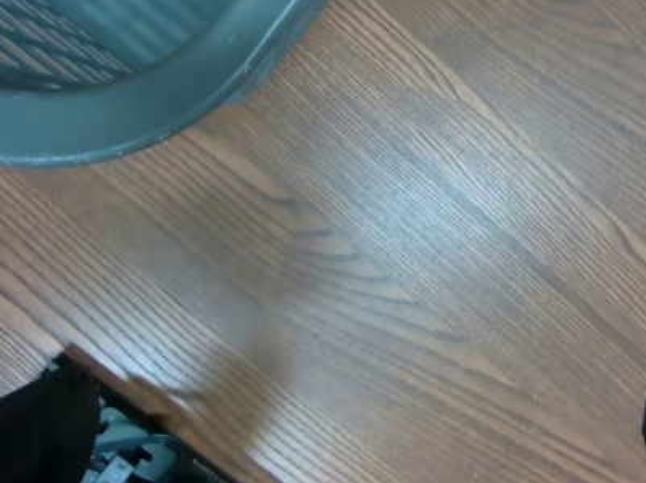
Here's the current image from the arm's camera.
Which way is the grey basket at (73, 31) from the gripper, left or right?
Left.
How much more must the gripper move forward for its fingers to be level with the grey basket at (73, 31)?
32.6 cm.
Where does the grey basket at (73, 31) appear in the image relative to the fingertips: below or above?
Above.
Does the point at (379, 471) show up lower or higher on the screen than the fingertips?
Lower.
